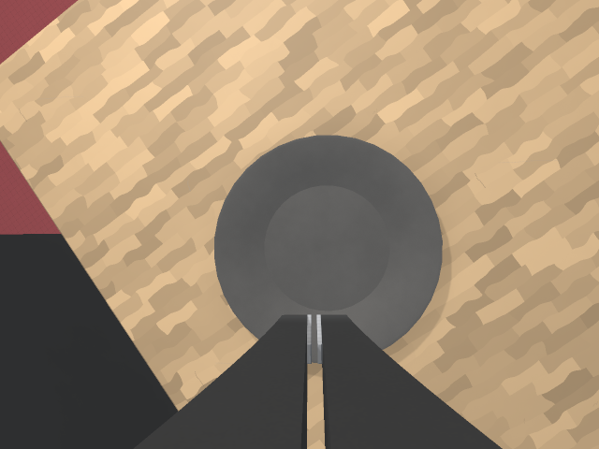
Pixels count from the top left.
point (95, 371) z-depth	833 millimeters
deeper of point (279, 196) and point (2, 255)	Point (2, 255)
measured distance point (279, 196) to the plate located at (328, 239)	65 millimeters
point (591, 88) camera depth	415 millimeters
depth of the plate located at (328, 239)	437 millimeters
